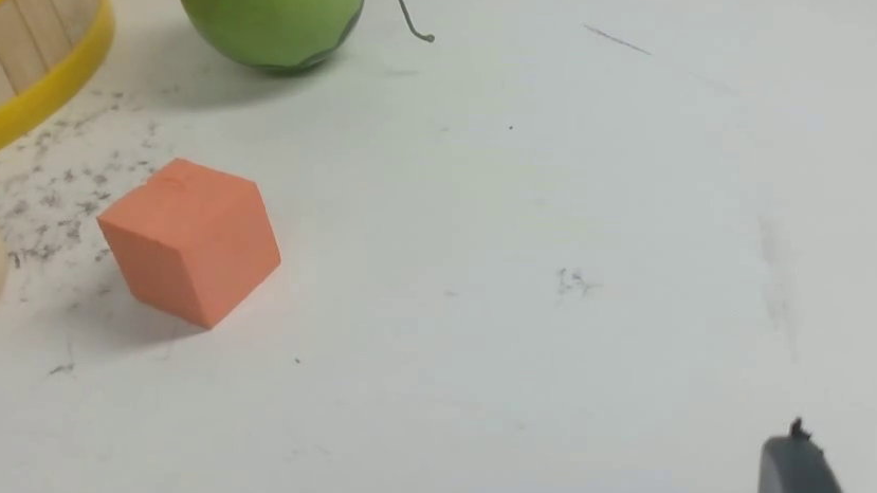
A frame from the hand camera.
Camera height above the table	9 in
